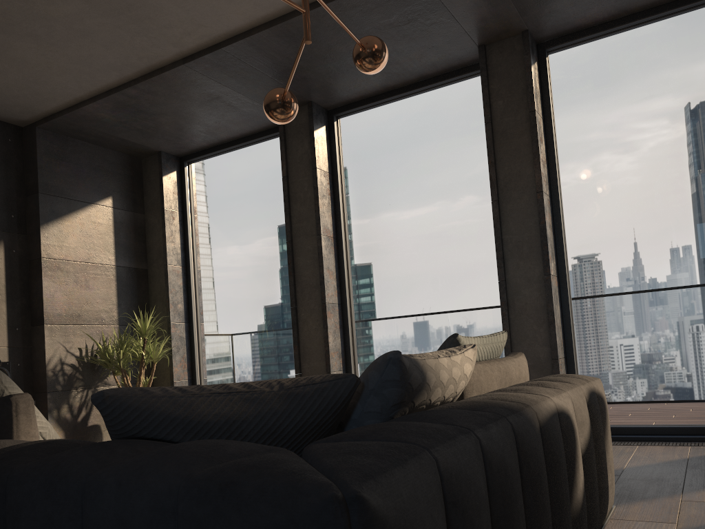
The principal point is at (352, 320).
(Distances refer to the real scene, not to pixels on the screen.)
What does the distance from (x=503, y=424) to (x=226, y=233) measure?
5.38 metres

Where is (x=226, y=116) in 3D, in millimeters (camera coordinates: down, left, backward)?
(-1877, 1162, -5592)

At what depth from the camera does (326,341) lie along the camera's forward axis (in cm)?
528

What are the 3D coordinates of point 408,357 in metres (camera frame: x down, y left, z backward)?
(0.08, -0.12, -1.33)

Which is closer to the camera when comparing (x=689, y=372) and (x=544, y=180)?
(x=689, y=372)

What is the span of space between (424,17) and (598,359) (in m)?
2.71

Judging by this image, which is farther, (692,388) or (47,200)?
(47,200)

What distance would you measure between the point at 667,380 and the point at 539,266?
3.84ft

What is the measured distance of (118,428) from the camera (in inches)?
45.2

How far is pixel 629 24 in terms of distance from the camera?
4343mm

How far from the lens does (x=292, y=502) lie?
0.74 m

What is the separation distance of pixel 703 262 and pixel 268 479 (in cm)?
419

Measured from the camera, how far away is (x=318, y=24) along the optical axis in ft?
13.7

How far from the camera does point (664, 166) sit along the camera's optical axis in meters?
4.23

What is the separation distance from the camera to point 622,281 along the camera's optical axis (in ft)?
14.3

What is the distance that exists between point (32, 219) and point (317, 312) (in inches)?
108

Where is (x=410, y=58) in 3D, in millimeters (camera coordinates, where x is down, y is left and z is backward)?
(-2043, -454, -4743)

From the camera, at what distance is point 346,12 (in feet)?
13.3

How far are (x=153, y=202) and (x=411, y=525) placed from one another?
6.25 metres

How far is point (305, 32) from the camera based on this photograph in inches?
101

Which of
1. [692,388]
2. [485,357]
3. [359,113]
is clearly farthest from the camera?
[359,113]

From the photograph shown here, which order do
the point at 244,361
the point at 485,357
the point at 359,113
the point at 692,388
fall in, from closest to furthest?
the point at 485,357 < the point at 692,388 < the point at 359,113 < the point at 244,361

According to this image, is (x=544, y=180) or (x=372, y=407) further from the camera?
(x=544, y=180)
